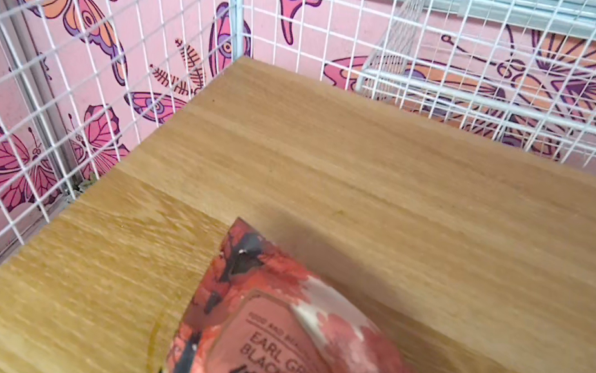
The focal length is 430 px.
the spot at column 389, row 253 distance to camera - 5.9 in
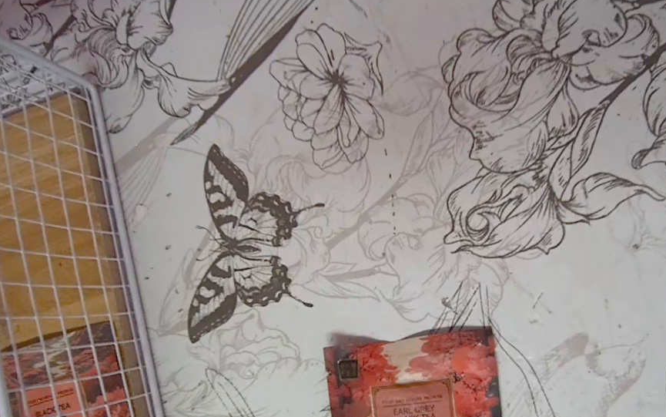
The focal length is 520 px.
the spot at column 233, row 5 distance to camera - 11.2 in
